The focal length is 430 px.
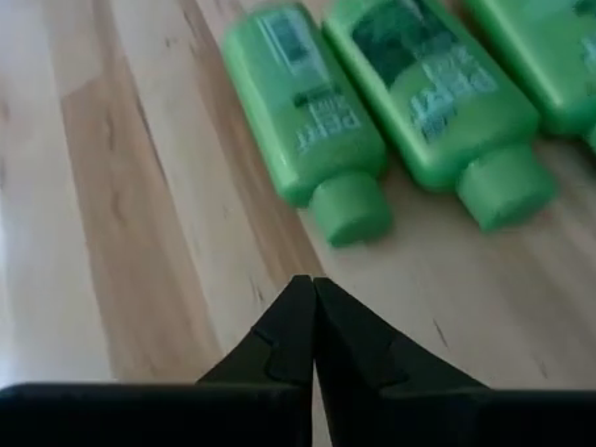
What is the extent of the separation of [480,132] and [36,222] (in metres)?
0.19

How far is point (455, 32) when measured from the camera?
13.6cm

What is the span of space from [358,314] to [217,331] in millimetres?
78

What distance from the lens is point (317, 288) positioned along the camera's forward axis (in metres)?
0.10

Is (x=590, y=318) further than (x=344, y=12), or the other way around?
(x=344, y=12)

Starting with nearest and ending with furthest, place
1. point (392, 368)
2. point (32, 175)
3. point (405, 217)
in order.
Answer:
point (392, 368), point (405, 217), point (32, 175)

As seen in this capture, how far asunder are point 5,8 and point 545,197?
1.046ft

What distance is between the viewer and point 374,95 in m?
0.14

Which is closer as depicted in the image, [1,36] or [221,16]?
[221,16]

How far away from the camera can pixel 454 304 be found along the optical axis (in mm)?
130

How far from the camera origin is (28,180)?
200mm

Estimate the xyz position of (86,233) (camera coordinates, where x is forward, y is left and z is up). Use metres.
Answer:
(0.179, 0.092, -0.004)

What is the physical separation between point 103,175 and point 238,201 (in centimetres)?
7.1

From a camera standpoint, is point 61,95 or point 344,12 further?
point 61,95

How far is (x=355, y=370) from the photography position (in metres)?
0.07

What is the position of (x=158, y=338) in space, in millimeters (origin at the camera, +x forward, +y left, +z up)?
(152, 51, -42)

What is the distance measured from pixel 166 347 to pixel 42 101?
156 mm

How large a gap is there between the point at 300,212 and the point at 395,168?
0.04 meters

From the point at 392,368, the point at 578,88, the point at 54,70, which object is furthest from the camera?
the point at 54,70

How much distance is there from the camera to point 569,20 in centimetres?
12.4

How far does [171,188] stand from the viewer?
0.572 ft

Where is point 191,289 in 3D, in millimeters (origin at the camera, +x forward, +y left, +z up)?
(155, 40, -25)

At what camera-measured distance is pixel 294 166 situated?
134 millimetres
